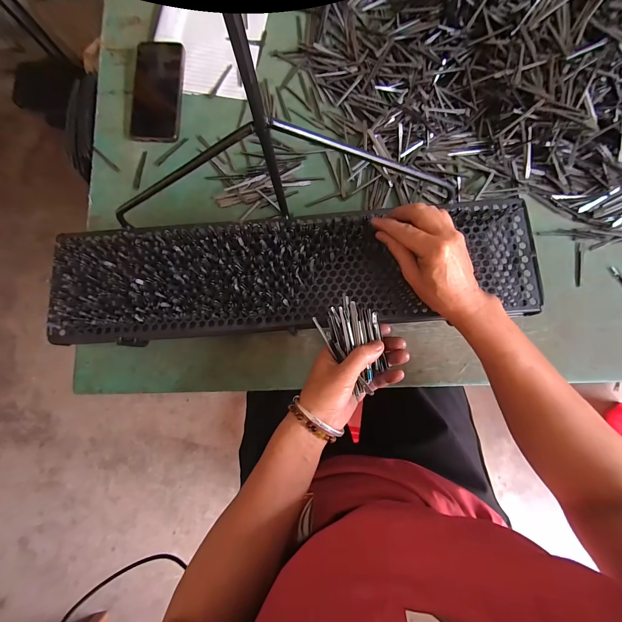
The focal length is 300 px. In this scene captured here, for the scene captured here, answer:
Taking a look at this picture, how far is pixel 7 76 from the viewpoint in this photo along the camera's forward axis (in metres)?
1.12

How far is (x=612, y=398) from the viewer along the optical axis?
985mm

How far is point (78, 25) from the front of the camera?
95.9cm

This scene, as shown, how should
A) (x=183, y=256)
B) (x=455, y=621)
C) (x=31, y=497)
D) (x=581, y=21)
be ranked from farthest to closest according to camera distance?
1. (x=31, y=497)
2. (x=581, y=21)
3. (x=183, y=256)
4. (x=455, y=621)

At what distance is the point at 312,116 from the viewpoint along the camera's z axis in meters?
0.47

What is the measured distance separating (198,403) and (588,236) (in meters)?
1.07

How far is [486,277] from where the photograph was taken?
36.4 cm

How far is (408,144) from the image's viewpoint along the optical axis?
44.9cm

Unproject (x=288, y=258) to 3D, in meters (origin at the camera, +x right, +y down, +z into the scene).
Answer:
(-0.028, -0.067, 0.374)

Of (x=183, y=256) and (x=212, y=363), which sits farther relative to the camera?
(x=212, y=363)

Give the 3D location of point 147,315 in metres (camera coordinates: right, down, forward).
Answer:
(-0.199, 0.006, 0.362)

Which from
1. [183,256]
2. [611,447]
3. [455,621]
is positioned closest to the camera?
[455,621]

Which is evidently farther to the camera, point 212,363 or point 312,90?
point 312,90

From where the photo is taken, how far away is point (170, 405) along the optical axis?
39.24 inches

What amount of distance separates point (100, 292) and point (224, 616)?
13.76 inches

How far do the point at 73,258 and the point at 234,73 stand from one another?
0.39 meters

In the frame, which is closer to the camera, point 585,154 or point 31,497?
point 585,154

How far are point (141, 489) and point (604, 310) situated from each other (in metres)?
1.31

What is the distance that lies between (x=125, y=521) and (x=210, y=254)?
1138 mm

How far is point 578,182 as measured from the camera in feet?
1.45

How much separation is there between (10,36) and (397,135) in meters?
1.41

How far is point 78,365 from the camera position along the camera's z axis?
429 mm

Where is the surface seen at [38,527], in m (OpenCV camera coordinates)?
(-0.931, 0.741, 1.014)
